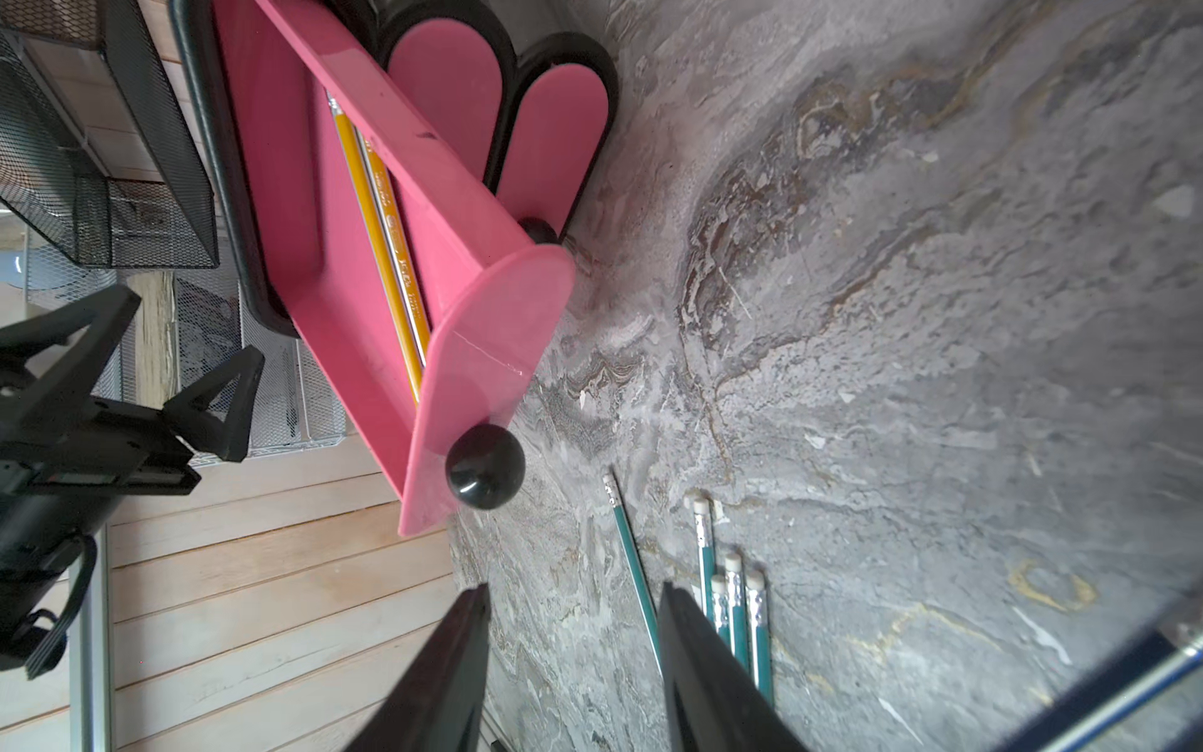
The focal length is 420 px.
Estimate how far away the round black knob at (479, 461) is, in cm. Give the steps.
Actual size ≈ 2.9 cm
Edges: (458, 439), (514, 496)
Apparent size = √((514 - 458)² + (496 - 439)²) = 80 px
Depth = focal length · actual size / apparent size = 420 · 2.9 / 80 = 15.2 cm
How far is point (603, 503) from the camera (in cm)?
28.6
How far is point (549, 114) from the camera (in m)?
0.19
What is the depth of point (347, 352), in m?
0.27
